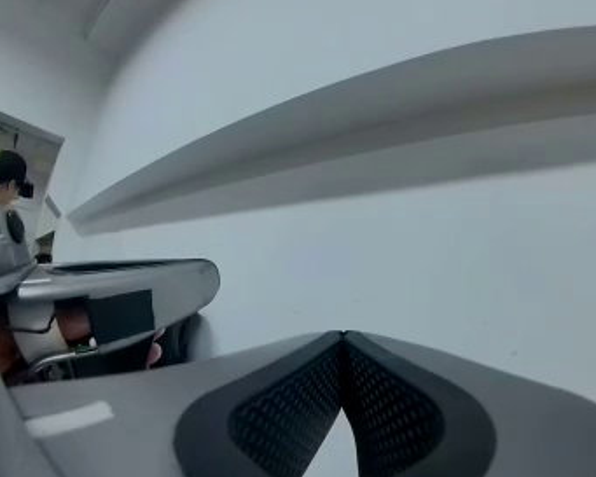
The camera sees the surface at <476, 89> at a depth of 372 millimeters.
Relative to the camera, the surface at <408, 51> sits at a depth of 339 millimeters.
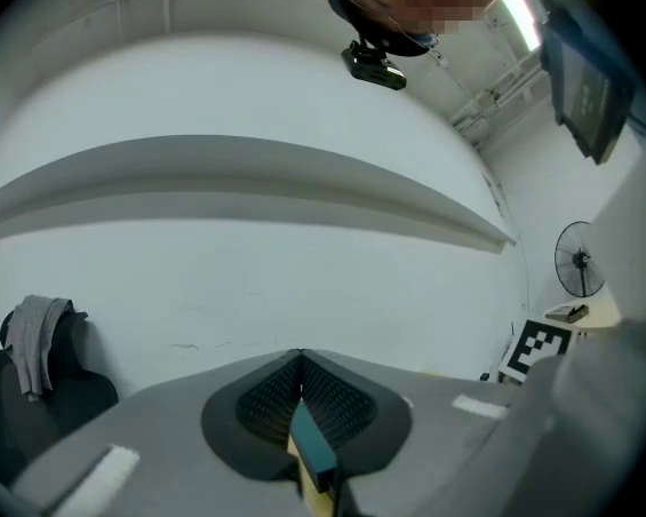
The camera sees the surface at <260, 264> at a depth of 474 millimeters.
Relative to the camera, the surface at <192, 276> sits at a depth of 387 millimeters.
